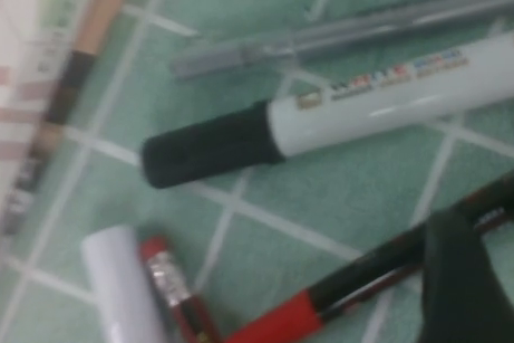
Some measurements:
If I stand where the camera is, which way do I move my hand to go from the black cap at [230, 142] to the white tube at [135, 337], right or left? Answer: Left.
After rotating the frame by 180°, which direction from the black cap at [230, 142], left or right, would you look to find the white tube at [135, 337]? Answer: Right.
